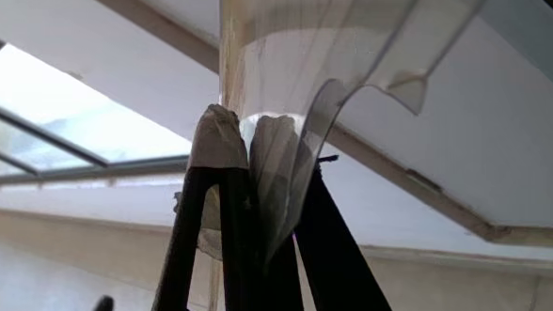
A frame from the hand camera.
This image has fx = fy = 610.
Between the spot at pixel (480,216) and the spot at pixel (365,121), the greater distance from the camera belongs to the spot at pixel (480,216).
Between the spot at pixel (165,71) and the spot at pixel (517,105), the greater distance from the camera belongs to the spot at pixel (165,71).
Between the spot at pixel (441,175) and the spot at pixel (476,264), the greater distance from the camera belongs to the spot at pixel (476,264).
